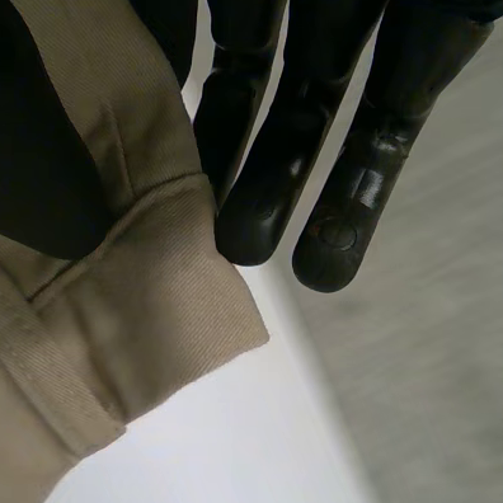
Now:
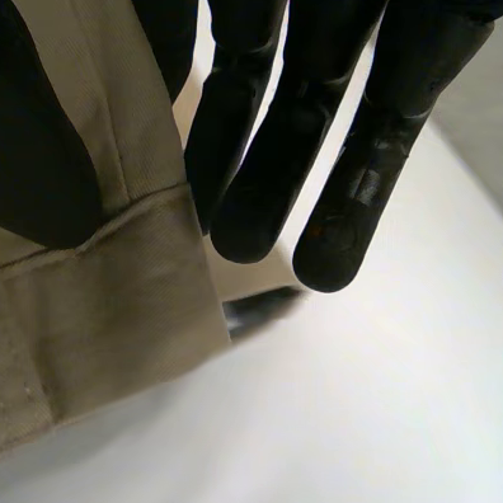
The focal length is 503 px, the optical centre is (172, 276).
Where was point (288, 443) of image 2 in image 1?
out of view
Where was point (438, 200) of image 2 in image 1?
[297, 471]
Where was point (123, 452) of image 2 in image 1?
out of view
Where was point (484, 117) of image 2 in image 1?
[352, 387]
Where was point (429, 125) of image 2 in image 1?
[304, 376]
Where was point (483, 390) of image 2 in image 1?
out of view
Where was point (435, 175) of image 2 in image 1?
[299, 441]
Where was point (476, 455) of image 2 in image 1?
out of view
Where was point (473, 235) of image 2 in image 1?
out of view
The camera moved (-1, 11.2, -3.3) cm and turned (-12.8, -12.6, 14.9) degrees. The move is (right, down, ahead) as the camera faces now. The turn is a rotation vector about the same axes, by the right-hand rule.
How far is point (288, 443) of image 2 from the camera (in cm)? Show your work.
In image 1: out of view, so can't triangulate
Estimated depth ≈ 33.8 cm
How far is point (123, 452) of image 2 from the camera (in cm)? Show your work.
In image 1: out of view, so can't triangulate
Estimated depth ≈ 28.8 cm
